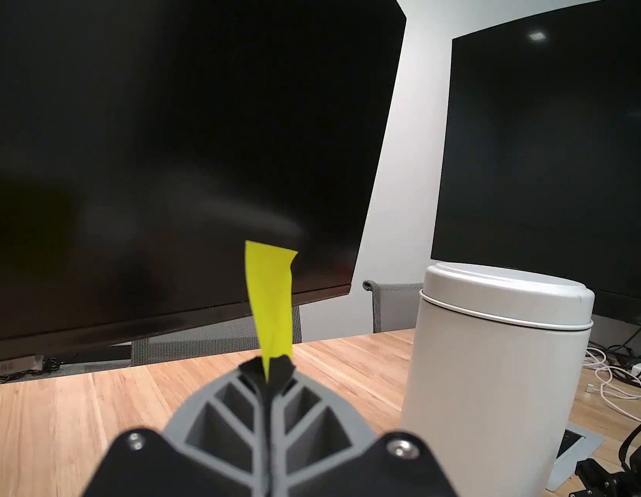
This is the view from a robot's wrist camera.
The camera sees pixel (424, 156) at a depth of 182cm.
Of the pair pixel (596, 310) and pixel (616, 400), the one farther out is pixel (596, 310).
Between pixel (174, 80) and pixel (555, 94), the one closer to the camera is pixel (174, 80).
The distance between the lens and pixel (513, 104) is 137cm.
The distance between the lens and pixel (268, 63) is 26cm.
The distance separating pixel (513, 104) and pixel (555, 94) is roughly 16cm.
